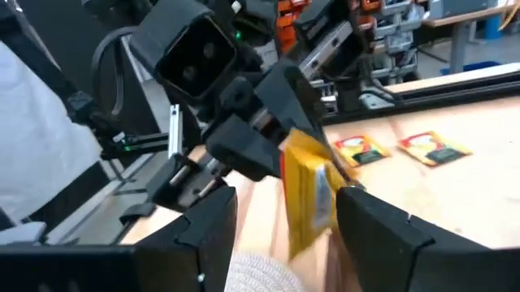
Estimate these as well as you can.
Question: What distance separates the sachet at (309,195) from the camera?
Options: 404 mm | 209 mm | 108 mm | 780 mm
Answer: 108 mm

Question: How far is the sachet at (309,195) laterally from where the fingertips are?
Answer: right by 10 mm

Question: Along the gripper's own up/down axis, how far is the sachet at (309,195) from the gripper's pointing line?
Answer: down by 1 mm

